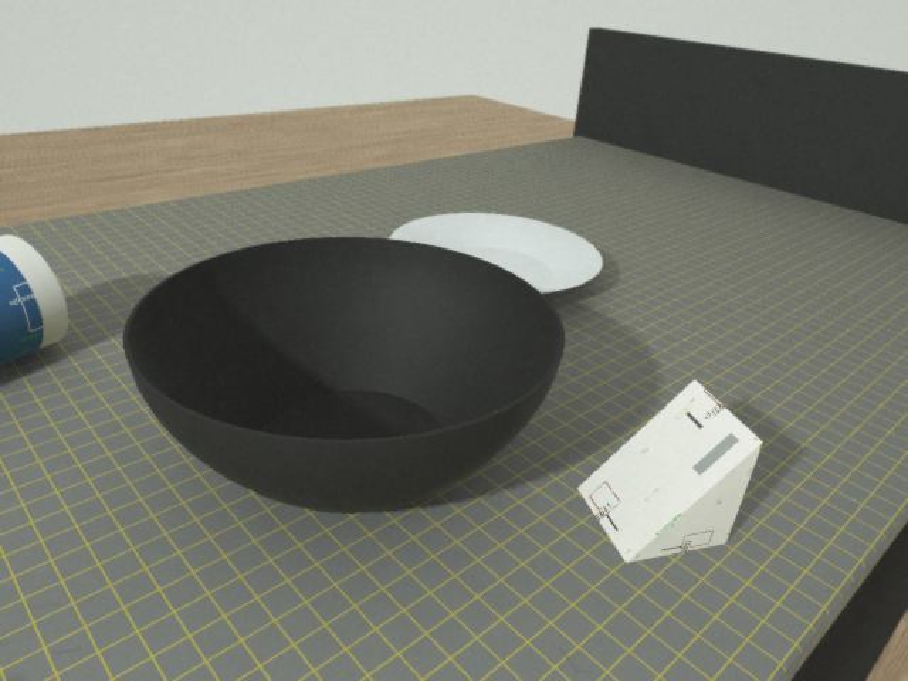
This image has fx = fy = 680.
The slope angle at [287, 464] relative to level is 75°.
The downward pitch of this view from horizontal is 29°.
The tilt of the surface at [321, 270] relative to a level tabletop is 72°.
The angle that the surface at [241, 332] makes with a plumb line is 33°.
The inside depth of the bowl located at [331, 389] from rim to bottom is 0.074 m.
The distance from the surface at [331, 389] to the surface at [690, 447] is 0.192 m.
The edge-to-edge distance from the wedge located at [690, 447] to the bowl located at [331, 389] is 0.047 m.
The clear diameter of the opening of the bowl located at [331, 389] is 0.187 m.
